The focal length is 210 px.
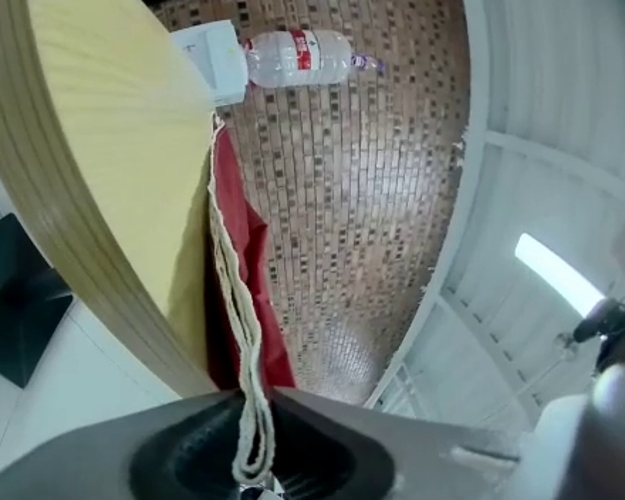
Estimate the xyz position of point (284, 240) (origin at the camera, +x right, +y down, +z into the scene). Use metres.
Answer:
(-0.193, -0.068, 1.530)

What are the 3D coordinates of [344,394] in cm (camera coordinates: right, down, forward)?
(66.0, 242.1, 325.7)

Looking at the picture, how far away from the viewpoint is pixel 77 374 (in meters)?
0.442

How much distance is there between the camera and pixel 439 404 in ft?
7.488

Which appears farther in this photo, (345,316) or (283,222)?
(345,316)

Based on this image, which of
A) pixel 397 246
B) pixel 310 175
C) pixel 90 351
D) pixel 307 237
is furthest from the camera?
pixel 397 246

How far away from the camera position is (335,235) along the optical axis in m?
1.635

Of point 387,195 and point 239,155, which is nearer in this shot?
point 239,155

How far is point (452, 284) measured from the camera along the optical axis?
233.5 centimetres

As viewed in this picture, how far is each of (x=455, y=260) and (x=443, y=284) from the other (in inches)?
12.85

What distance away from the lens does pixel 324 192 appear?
4.752ft

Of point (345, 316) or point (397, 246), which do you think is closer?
point (397, 246)

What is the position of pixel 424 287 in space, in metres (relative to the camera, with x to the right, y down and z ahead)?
(1.206, 0.368, 2.273)

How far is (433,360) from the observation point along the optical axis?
2.509 m

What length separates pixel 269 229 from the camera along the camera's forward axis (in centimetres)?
145.2

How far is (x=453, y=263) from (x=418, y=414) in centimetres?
218.4

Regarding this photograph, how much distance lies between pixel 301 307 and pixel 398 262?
0.959m

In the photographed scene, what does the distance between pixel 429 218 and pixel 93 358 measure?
2443mm

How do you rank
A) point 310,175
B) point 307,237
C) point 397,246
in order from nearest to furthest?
point 310,175
point 307,237
point 397,246

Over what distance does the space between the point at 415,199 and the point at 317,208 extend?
0.802 m

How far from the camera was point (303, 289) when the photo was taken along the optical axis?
1799mm

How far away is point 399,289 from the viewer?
216.3 centimetres

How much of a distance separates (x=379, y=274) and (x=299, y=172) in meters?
1.166
